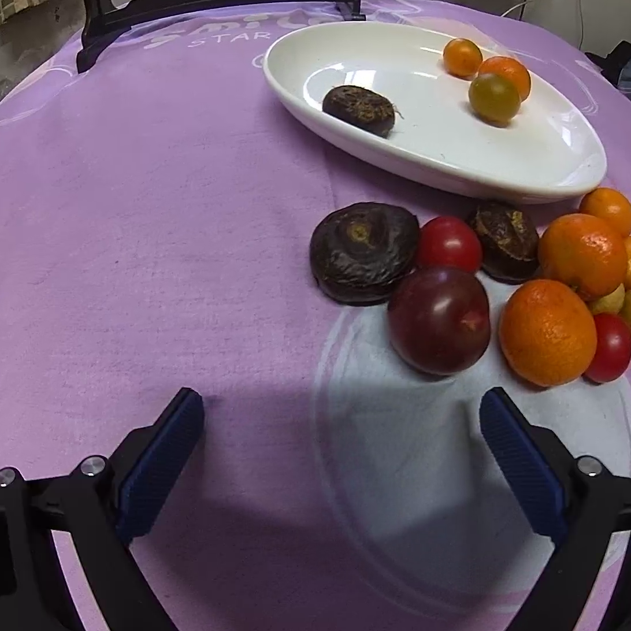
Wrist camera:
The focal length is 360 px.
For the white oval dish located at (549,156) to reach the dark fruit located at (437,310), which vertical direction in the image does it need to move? down
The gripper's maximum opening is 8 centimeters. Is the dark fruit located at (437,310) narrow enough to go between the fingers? yes
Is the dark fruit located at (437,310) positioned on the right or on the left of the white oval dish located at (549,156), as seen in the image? left
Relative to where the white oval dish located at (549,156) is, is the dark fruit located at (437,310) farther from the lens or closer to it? closer
